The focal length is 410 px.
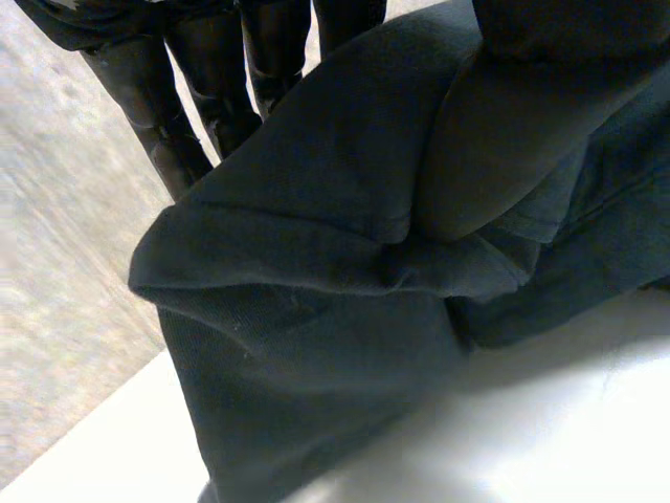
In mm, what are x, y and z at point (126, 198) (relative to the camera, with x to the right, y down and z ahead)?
(-294, -79, 572)

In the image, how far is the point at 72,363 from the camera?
526 mm

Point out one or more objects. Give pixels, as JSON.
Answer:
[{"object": "cloth", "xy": [314, 315]}]

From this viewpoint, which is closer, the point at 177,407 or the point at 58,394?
the point at 177,407

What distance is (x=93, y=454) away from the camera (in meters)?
0.429

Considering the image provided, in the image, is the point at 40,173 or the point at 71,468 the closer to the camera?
the point at 71,468

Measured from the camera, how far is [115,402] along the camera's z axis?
1.709 ft

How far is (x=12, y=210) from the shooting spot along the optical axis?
1.619 ft

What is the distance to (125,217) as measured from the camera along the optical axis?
1.872 ft

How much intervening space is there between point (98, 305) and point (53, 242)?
0.097 m

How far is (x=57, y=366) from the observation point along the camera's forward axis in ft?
1.693

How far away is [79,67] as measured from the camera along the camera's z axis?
0.542 meters

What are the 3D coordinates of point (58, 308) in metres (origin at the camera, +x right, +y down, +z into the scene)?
(-0.354, 0.068, 0.519)

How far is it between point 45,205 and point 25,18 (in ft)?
0.767

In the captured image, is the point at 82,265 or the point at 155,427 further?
the point at 82,265

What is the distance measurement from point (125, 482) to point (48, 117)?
1.468 ft

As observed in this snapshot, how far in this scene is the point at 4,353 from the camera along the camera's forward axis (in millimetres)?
485

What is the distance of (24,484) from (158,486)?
26.1 cm
